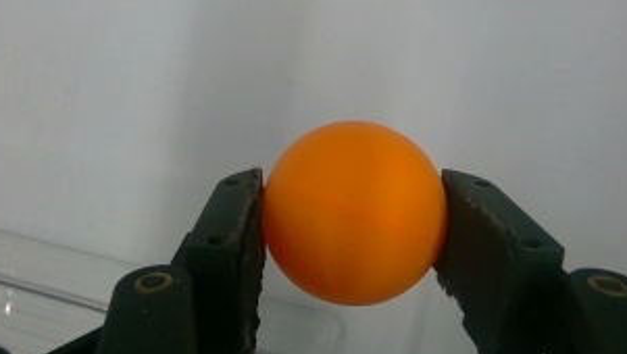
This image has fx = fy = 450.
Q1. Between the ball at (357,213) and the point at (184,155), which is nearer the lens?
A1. the ball at (357,213)

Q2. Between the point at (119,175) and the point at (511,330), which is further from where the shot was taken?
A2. the point at (119,175)

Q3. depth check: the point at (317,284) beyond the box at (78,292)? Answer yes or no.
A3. no

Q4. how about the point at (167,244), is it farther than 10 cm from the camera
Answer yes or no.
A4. yes

